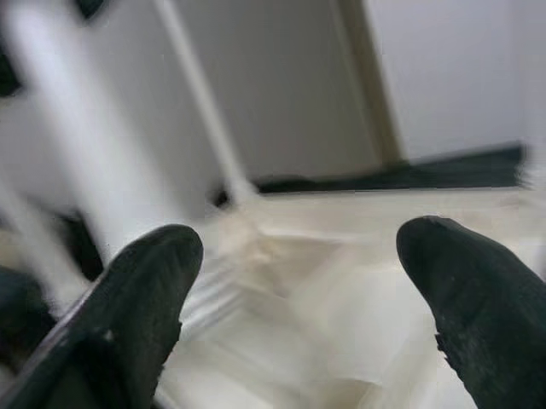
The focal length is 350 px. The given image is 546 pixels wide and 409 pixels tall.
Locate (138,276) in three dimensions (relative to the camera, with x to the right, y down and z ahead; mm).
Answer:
(-26, 15, 67)

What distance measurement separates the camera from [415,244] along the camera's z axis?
92 mm

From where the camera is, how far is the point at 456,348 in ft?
0.248

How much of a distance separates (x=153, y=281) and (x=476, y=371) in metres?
0.068

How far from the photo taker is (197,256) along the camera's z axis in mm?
95

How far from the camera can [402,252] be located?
101 millimetres

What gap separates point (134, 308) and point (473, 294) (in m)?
0.066

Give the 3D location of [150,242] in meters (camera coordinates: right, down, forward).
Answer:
(-0.028, 0.009, 0.079)

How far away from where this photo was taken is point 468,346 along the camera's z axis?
0.235ft

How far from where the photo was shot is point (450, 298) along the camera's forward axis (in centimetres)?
7.7

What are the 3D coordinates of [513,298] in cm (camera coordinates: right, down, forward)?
(4.3, 1.8, 6.3)

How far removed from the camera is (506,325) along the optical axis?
0.210ft

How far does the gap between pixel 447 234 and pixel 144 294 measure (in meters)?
0.068

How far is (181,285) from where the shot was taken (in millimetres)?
84

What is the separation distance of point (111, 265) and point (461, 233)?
78 mm

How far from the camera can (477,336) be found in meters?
0.069

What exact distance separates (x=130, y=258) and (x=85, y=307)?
0.013 metres
